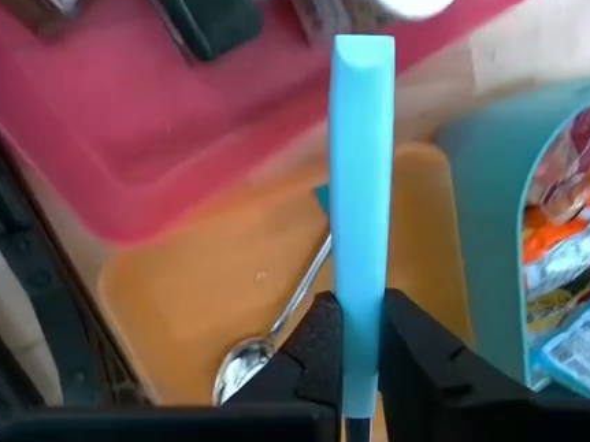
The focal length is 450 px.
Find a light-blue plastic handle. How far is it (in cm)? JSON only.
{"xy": [364, 52], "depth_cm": 8.1}
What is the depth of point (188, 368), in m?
0.31
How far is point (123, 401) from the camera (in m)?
0.25
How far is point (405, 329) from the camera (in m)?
0.08
